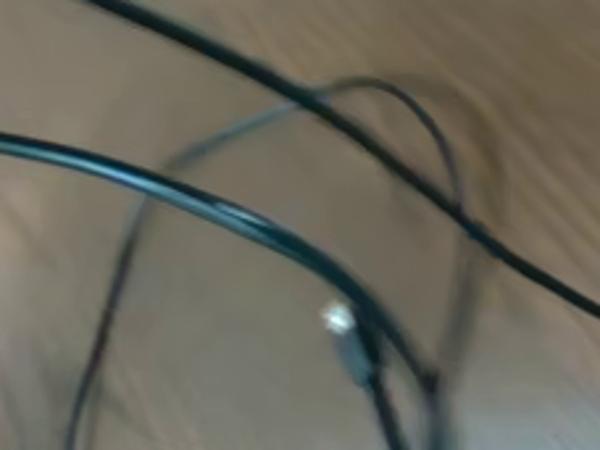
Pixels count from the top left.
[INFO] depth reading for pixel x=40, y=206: 0.60 m
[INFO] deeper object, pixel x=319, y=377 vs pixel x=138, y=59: Pixel x=138, y=59
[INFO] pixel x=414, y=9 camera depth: 0.46 m
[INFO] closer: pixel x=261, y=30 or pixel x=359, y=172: Pixel x=359, y=172
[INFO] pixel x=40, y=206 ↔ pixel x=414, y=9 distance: 0.29 m
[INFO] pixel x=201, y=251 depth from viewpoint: 0.50 m
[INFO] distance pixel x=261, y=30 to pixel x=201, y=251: 0.14 m
